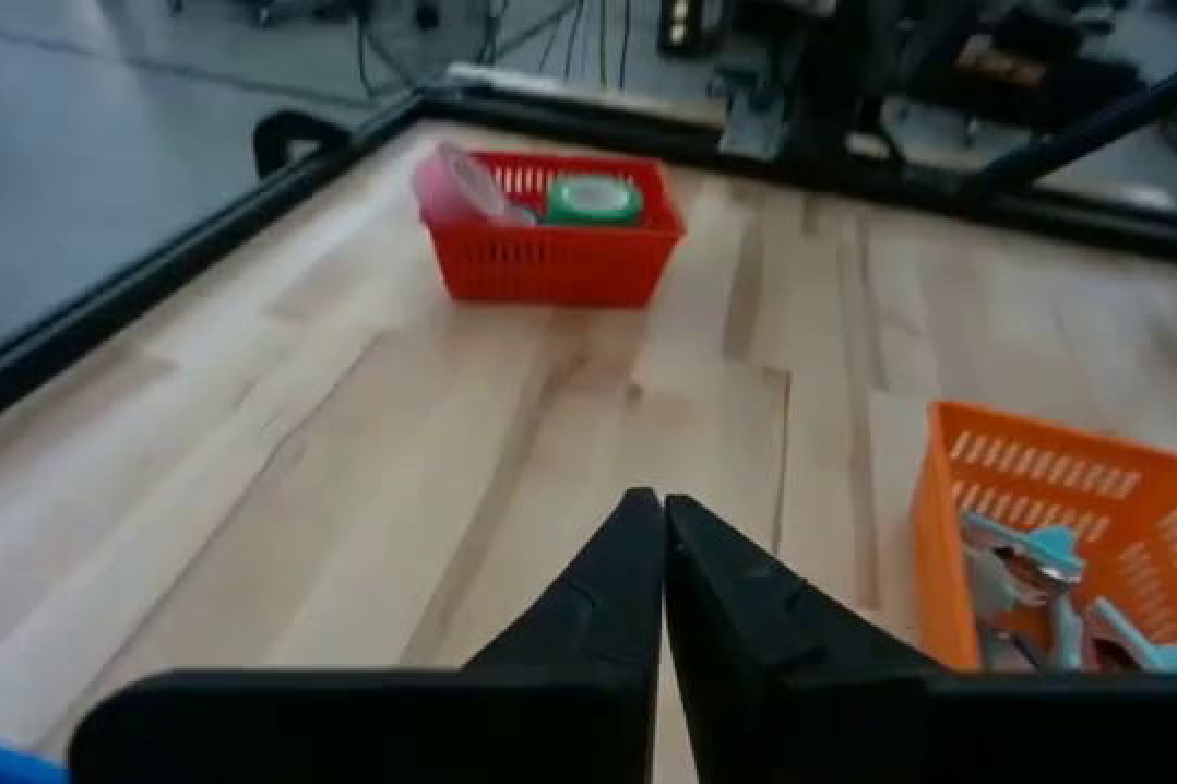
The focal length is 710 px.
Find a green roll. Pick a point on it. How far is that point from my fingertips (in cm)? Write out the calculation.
Where the fingertips would meet: at (663, 524), depth ≈ 11.0 cm
Green roll: at (592, 202), depth ≈ 45.6 cm
Forward = object depth - fingertip depth = 45.6 - 11.0 = 34.6 cm
Right of the fingertips ≈ -1.3 cm
Down from the fingertips ≈ -14.7 cm
Straight-line distance = √(forward² + right² + down²) = √(34.6² + (-1.3)² + (-14.7)²) = 37.6 cm
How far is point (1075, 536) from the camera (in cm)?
30.1
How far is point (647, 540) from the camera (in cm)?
8.8
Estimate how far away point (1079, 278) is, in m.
0.55
